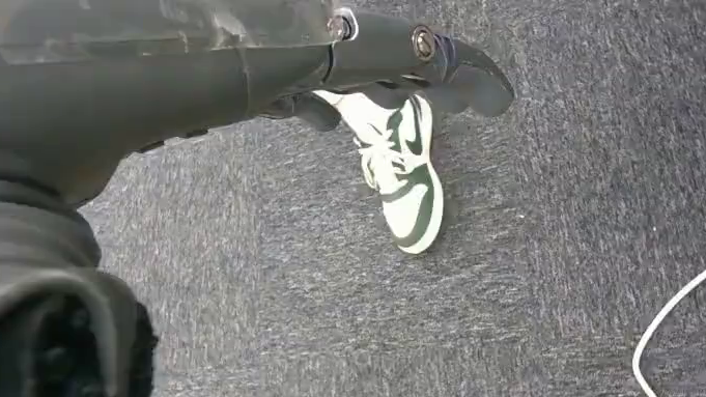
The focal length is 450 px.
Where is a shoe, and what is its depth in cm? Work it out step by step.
Pixel: (406, 176)
Endpoints: (363, 176), (433, 139)
Size in pixels = √((433 − 363)² + (176 − 139)²) = 79 px
Real size ≈ 11.1 cm
Depth = focal length × real size ÷ size in pixels = 450 × 11.1 ÷ 79 = 63.2 cm
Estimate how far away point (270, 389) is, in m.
0.713
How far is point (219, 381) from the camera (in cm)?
77.1
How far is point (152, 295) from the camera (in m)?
0.903
